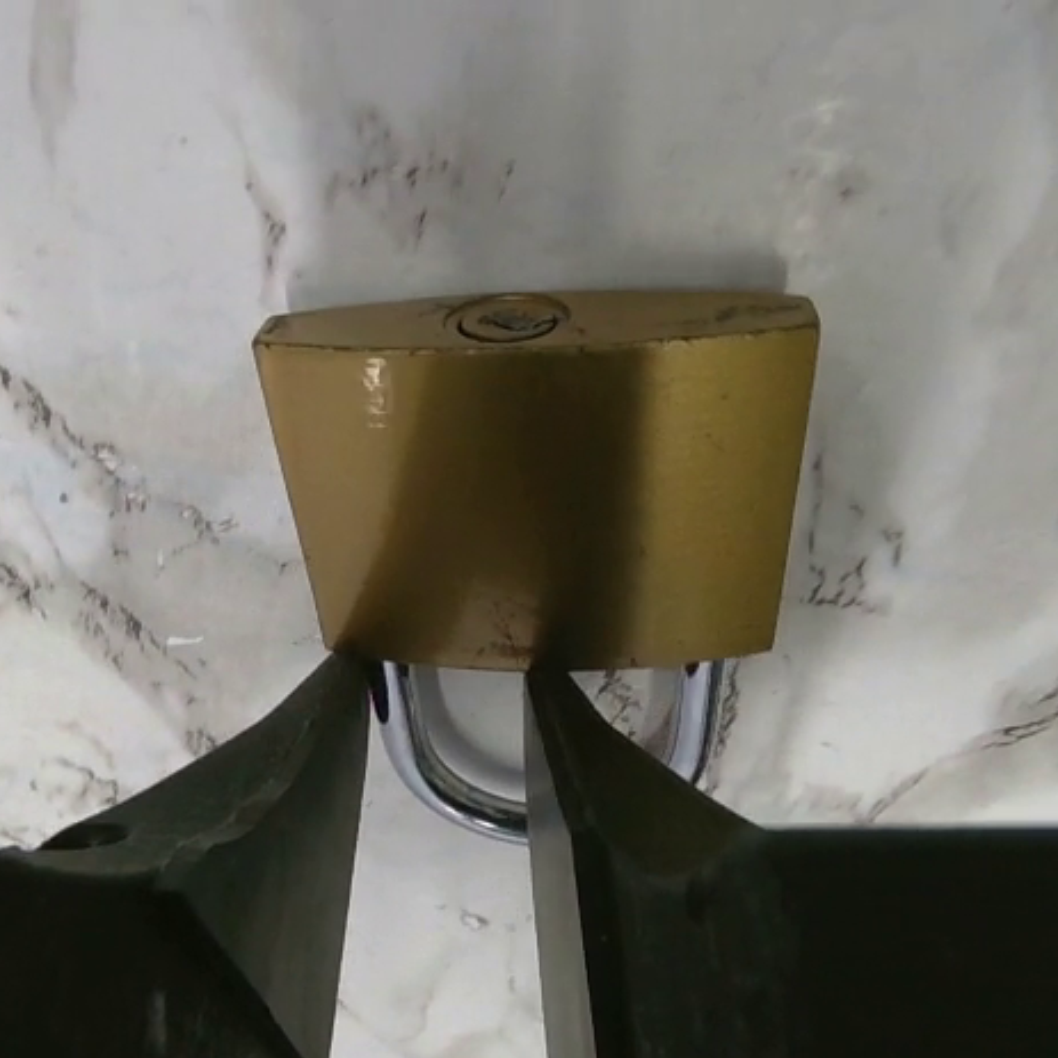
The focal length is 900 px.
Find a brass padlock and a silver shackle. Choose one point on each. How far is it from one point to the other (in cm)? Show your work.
Brass padlock: at (538, 481), depth ≈ 11.0 cm
Silver shackle: at (435, 775), depth ≈ 16.2 cm
Difference in the image plane ≈ 5.1 cm
Depth difference = 16.2 - 11.0 = 5.2 cm
Straight-line distance = √(difference in the image plane² + depth difference²) = √(5.1² + 5.2²) = 7.3 cm
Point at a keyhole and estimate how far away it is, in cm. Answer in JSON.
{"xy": [508, 321], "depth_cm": 10.7}
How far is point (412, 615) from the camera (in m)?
0.127
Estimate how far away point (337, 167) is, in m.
0.107
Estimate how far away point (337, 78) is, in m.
0.102
